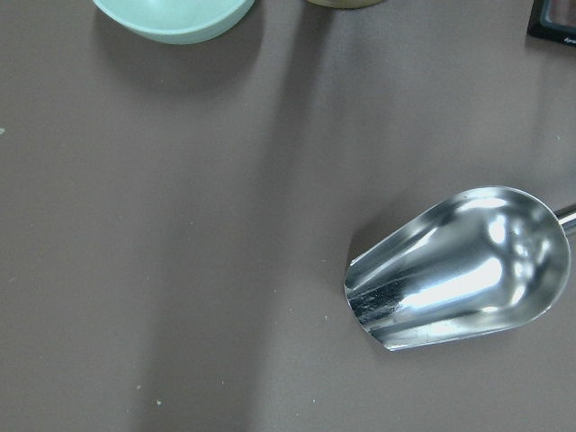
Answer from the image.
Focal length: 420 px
If you stretched a string from the metal scoop seen at (x=458, y=270) straight to the spot at pixel (x=253, y=398), how long would it be? Use inches. Digits only. -> 7.1
What is the depth value of the spot at pixel (x=264, y=114)? Use inches. Digits only. -> 12.8
Depth to the spot at pixel (x=217, y=27), please. Use inches. Digits only. -> 11.3
Need depth of the metal scoop seen at (x=458, y=270) from the camera. Use inches. Digits only. -> 11.8
Tell me how far into the scene the spot at pixel (x=278, y=189) sits, measured from the camera. Use inches. Digits only. -> 12.7
